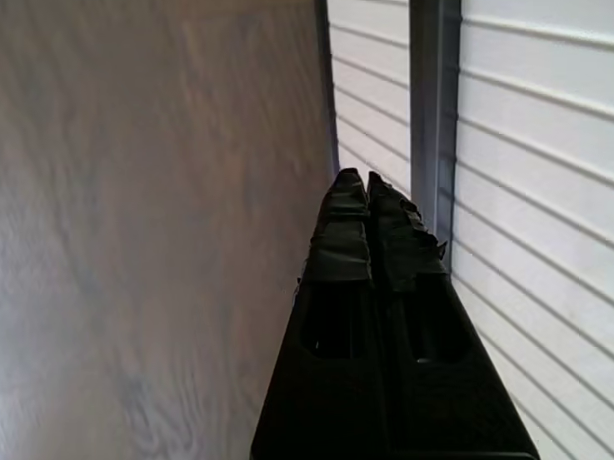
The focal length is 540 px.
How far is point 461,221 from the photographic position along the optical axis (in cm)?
26.0

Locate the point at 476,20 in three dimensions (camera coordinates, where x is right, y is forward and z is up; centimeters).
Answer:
(6.8, 21.1, 8.4)

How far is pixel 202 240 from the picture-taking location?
0.53 m

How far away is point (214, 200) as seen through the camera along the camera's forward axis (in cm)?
51.3

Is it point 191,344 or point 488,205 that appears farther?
point 191,344

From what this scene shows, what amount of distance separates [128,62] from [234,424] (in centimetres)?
43.2

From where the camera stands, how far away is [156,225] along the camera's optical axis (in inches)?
19.81

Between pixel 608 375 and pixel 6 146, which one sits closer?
pixel 608 375

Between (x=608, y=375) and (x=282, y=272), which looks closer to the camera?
(x=608, y=375)

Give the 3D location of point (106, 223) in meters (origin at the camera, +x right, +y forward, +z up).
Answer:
(-0.181, 0.484, 0.006)

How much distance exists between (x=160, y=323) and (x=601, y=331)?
44.2 centimetres

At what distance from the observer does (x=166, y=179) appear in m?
0.49

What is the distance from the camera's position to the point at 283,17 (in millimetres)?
462

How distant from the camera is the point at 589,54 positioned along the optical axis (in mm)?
167

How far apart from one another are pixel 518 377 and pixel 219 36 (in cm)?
35.3

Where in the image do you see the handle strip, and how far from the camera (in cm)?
(436, 45), 22.6 cm

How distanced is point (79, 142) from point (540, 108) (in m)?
0.38

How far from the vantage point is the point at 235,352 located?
1.970 feet
